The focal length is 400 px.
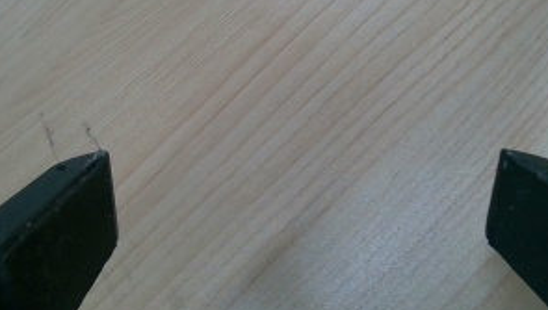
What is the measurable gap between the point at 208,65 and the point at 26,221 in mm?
125

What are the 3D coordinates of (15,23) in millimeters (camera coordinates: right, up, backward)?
(-175, 89, -260)

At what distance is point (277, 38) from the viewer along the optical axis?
0.561ft

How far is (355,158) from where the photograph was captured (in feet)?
0.449

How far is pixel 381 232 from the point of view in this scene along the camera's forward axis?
124 millimetres

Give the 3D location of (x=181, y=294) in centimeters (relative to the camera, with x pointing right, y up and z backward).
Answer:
(-3.2, -4.8, -13.8)

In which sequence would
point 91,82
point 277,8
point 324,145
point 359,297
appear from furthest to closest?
point 91,82, point 277,8, point 324,145, point 359,297

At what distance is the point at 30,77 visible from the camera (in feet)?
0.742

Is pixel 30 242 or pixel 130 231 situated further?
pixel 130 231

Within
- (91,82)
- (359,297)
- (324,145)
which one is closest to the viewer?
(359,297)

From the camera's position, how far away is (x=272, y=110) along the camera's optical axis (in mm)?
157

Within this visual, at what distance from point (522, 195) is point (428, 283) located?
0.167 feet

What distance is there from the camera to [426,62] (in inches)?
5.60

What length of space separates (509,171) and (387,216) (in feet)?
0.174

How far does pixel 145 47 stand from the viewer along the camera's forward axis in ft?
0.654

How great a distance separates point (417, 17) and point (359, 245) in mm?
88

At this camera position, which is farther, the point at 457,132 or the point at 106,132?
the point at 106,132

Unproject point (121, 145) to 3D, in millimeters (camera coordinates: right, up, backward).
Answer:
(-68, 4, -177)

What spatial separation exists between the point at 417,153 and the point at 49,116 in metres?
0.181

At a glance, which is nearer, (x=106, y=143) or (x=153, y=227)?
(x=153, y=227)

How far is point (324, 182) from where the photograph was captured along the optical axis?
0.137 m

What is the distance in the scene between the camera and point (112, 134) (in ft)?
0.598

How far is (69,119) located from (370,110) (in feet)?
0.483
